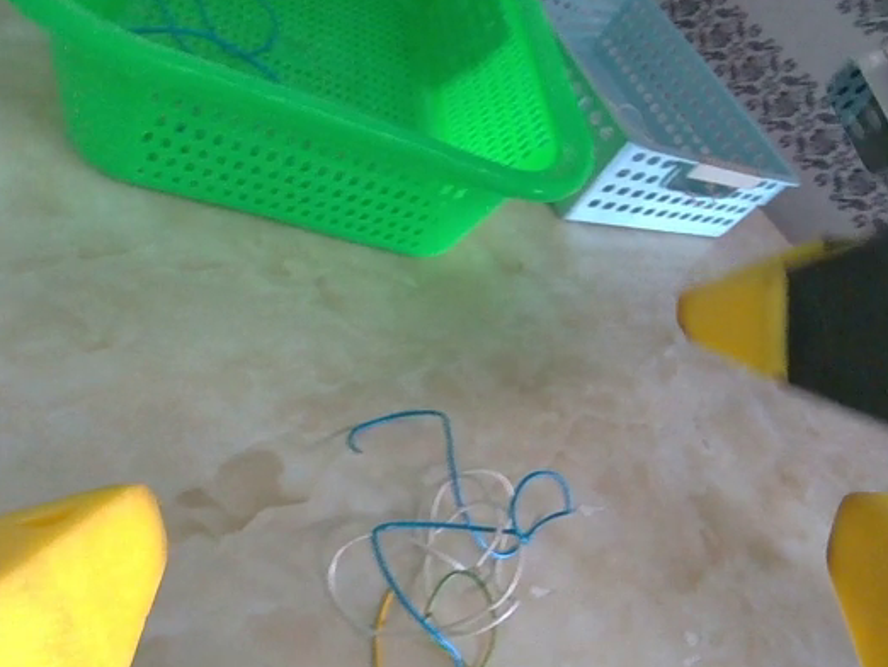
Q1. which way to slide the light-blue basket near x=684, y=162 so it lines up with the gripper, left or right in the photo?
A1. Left

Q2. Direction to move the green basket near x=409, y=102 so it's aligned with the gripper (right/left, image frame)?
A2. Right

